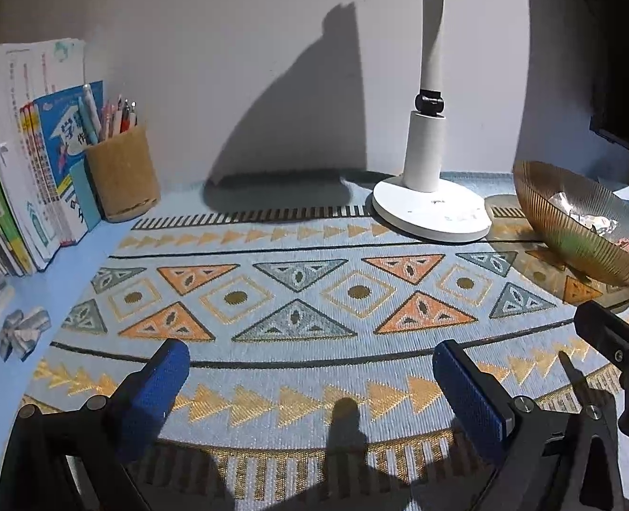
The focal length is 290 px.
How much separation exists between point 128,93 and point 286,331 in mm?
408

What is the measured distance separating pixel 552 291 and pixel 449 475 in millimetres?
215

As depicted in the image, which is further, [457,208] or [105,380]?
[457,208]

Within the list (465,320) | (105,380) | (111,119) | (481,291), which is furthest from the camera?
(111,119)

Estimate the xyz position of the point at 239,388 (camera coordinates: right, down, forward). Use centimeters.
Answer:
(-4.5, 8.1, 16.1)

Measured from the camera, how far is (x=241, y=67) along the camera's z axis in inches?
12.64

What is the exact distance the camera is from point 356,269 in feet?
0.832

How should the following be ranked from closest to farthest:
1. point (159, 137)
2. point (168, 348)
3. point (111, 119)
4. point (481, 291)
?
point (168, 348) → point (481, 291) → point (111, 119) → point (159, 137)

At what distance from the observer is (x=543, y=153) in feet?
1.262

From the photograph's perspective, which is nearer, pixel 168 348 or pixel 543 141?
pixel 168 348

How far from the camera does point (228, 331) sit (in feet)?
0.652

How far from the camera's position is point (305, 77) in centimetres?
33.5

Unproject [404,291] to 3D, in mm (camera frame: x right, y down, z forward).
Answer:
(74, 29, 230)

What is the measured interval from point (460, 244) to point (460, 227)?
1.8cm

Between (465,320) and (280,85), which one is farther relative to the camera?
(280,85)

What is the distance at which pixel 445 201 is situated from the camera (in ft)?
1.088

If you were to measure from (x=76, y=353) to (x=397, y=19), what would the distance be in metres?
0.512

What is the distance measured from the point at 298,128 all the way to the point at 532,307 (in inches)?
14.00

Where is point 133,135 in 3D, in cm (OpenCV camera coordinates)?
(-23.9, -16.0, 30.8)

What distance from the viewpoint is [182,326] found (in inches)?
7.90

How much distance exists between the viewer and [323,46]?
30.9cm

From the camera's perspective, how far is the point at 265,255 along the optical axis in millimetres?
273

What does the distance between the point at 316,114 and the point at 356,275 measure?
0.799 ft
